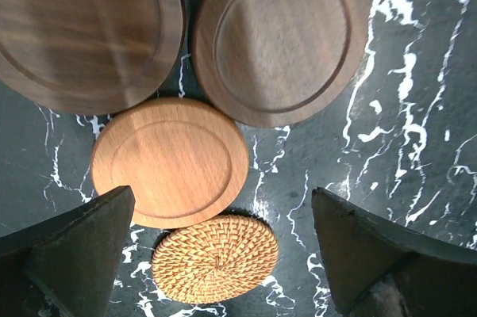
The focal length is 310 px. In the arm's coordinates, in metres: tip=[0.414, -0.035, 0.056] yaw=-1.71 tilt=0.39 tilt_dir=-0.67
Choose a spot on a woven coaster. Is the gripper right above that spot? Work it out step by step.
Woven coaster: at (211, 261)
Spot straight below the gripper: (208, 157)
Error right in the picture ~ 0.002 m
Error up in the picture ~ -0.094 m
Picture right, in the arm's axes = (cos(yaw), sin(yaw)) = (cos(-1.71), sin(-1.71)) = (-0.139, -0.990)
Picture up, in the arm's axes = (-sin(yaw), cos(yaw)) = (0.990, -0.139)
Move = error right * picture right + error up * picture up = 0.002 * (-0.139, -0.990) + (-0.094) * (0.990, -0.139) = (-0.093, 0.011) m
New position = tip + move = (0.414, -0.035) + (-0.093, 0.011) = (0.321, -0.024) m
Length of the move = sqrt((-0.093)**2 + 0.011**2) = 0.094 m
Lined up (within 0.02 m)? 0.094 >= 0.02, so no
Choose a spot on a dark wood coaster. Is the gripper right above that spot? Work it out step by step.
Dark wood coaster: at (280, 38)
Spot straight below the gripper: (208, 157)
Error right in the picture ~ 0.035 m
Error up in the picture ~ 0.066 m
Picture right, in the arm's axes = (cos(yaw), sin(yaw)) = (cos(-1.71), sin(-1.71)) = (-0.139, -0.990)
Picture up, in the arm's axes = (-sin(yaw), cos(yaw)) = (0.990, -0.139)
Move = error right * picture right + error up * picture up = 0.035 * (-0.139, -0.990) + 0.066 * (0.990, -0.139) = (0.060, -0.044) m
New position = tip + move = (0.414, -0.035) + (0.060, -0.044) = (0.474, -0.079) m
Length of the move = sqrt(0.060**2 + (-0.044)**2) = 0.074 m
Lined up (within 0.02 m)? 0.074 >= 0.02, so no
